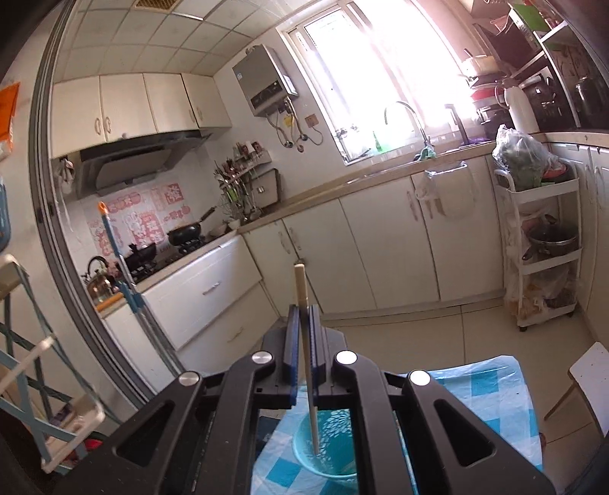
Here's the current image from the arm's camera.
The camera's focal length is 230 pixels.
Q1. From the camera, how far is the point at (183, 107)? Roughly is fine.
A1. approximately 54 in

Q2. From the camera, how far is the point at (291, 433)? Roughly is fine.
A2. approximately 15 in

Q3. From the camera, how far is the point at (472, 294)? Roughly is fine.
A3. approximately 38 in

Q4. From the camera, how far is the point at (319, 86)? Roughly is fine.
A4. approximately 56 in

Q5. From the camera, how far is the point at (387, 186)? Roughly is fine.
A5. approximately 39 in

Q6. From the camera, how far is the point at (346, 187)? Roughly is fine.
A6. approximately 42 in

